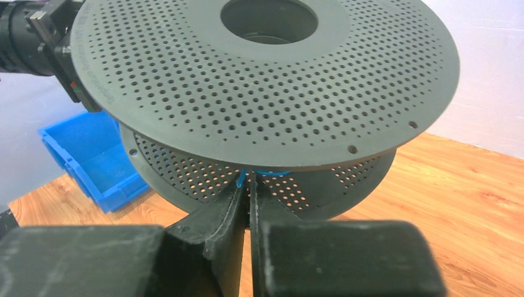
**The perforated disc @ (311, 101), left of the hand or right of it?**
Right, no doubt.

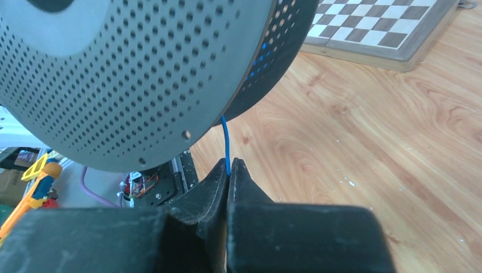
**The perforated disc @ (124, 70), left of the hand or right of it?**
Left, no doubt.

